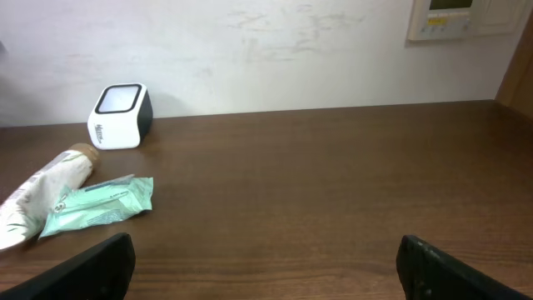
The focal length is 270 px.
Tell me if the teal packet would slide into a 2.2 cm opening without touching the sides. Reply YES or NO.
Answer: NO.
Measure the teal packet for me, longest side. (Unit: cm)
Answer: 12.0 cm.
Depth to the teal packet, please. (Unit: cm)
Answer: 32.7 cm.
